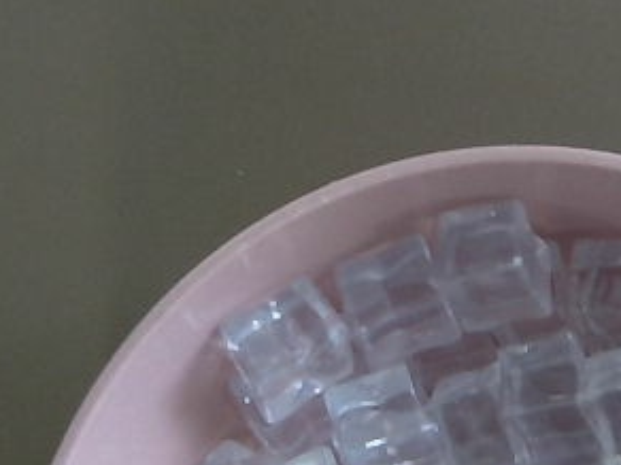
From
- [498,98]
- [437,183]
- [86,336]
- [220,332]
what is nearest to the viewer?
[437,183]

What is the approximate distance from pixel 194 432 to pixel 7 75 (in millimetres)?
154

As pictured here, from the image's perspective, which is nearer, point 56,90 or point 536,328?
point 536,328

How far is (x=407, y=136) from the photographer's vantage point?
0.999ft

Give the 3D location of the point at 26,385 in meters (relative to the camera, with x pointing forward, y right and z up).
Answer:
(0.322, -0.087, -0.047)

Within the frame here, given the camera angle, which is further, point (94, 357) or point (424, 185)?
point (94, 357)

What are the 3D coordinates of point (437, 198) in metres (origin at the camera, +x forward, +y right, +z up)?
(0.214, 0.028, 0.007)

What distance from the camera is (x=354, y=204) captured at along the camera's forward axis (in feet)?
0.687

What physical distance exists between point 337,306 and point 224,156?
0.095 meters

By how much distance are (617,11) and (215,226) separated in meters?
0.143

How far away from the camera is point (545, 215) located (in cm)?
21.9

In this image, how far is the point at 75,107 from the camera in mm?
331

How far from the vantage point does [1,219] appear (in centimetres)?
33.2

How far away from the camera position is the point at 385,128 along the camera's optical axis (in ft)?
1.005

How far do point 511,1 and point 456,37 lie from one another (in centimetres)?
2.1

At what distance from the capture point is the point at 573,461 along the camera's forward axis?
220mm

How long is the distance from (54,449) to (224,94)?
121 mm

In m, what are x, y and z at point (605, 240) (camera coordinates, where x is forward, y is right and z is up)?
(0.220, 0.067, -0.002)

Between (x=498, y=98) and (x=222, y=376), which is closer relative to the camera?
(x=222, y=376)

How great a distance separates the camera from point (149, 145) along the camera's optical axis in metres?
0.324

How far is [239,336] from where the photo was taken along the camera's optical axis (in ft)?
0.777

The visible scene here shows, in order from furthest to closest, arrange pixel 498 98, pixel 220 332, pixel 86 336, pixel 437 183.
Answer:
pixel 86 336, pixel 498 98, pixel 220 332, pixel 437 183
